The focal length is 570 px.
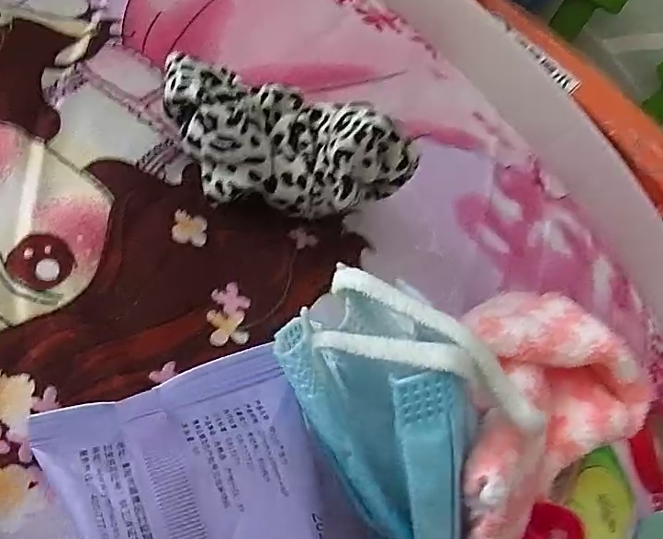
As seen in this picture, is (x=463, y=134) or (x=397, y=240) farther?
(x=463, y=134)

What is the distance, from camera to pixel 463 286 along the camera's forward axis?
9.36 inches

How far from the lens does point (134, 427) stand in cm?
11.0

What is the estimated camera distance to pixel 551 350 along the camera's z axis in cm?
16.8

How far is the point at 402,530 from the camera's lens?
0.121 metres

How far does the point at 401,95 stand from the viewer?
28.6 cm

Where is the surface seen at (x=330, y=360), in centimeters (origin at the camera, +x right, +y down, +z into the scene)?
(0.0, 1.9, 12.0)

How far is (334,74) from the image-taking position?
0.860ft

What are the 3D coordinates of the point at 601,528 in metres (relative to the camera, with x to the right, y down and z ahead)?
(0.116, 0.096, 0.196)

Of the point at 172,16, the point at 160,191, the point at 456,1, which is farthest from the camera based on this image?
the point at 456,1

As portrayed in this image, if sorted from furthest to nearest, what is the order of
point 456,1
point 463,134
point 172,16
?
point 456,1, point 463,134, point 172,16

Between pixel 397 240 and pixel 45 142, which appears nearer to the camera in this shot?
pixel 45 142

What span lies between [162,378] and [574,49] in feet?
1.413

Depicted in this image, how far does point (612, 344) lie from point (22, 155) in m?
0.197

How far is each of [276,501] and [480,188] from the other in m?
0.217

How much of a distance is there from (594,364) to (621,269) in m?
0.229

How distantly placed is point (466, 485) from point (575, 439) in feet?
0.220

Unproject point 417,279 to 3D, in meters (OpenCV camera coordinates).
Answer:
(0.034, 0.003, 0.222)

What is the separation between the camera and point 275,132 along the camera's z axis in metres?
0.186

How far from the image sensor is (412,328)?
0.123 metres

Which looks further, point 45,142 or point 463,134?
point 463,134

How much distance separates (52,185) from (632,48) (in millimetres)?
651

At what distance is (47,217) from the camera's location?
0.486ft
